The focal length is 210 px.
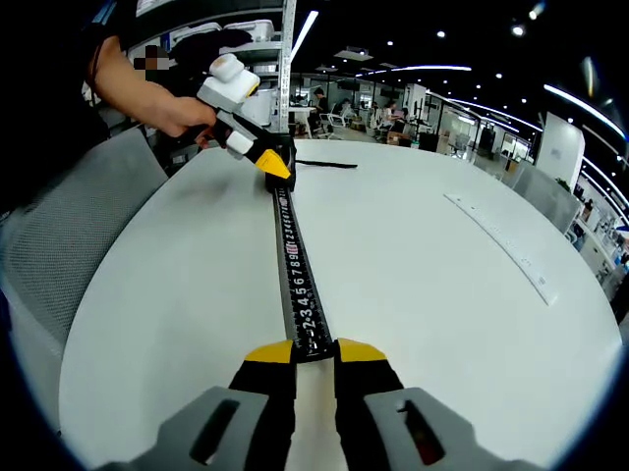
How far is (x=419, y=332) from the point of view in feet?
0.464

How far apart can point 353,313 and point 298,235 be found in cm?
9.5

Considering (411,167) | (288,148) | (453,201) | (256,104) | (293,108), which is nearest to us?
(288,148)

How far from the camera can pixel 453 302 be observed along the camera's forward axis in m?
0.163

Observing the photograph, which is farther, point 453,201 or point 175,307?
point 453,201

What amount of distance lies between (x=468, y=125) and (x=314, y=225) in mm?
6654

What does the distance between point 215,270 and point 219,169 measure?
31.3 cm

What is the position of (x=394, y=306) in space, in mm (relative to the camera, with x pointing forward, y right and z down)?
(161, 64, 54)

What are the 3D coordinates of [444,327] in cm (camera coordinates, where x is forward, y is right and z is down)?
(14.3, 10.8, 7.2)

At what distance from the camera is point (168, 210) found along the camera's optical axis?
263mm

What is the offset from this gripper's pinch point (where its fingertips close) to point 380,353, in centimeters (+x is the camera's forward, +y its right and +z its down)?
(-4.0, 2.6, -0.9)

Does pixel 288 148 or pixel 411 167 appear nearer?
pixel 288 148

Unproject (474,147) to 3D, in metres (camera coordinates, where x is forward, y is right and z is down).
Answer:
(4.007, 4.224, -2.580)

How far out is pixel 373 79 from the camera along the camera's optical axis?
4695 millimetres

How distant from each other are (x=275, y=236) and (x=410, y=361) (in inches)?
7.04

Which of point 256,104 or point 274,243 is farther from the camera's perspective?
point 256,104

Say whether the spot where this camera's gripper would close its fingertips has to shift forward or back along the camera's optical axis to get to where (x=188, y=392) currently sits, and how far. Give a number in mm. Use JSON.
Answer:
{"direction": "back", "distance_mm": 34}

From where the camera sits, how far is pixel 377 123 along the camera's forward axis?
4.667 m

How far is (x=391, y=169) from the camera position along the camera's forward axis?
453 mm

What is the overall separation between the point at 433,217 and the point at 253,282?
27.2 cm

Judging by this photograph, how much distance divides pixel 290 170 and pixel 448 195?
323 mm

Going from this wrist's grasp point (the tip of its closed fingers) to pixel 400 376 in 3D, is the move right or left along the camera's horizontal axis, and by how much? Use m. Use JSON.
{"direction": "right", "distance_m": 0.053}

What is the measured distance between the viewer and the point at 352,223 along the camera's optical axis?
0.255m

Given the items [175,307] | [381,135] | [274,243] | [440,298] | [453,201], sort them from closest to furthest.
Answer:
1. [175,307]
2. [440,298]
3. [274,243]
4. [453,201]
5. [381,135]

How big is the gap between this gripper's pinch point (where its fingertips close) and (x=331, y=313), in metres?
0.031

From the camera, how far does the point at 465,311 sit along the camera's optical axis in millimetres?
153

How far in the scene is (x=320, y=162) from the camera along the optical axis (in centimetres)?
41.7
